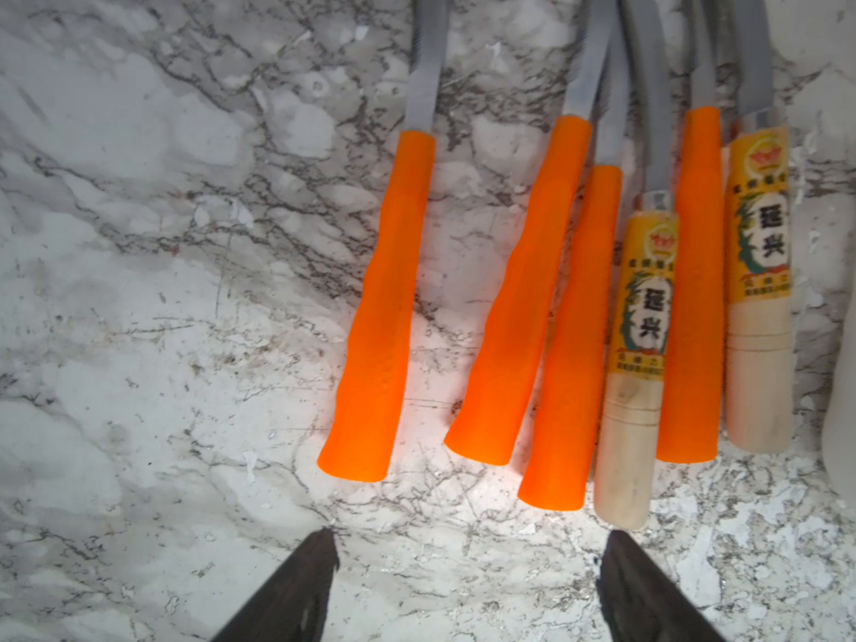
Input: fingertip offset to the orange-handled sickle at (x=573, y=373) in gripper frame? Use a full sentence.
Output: The hand-frame displacement from the fingertips to the orange-handled sickle at (x=573, y=373) is 2.0 inches right, 0.0 inches up and 3.1 inches forward.
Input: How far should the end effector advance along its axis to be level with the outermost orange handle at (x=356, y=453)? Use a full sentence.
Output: The forward distance from the fingertips along the approach axis to the outermost orange handle at (x=356, y=453) is 2.4 inches.
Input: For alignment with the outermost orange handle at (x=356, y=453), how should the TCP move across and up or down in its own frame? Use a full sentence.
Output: To line the gripper up with the outermost orange handle at (x=356, y=453) in its own frame, it should move 1.8 inches left and 1.1 inches down.
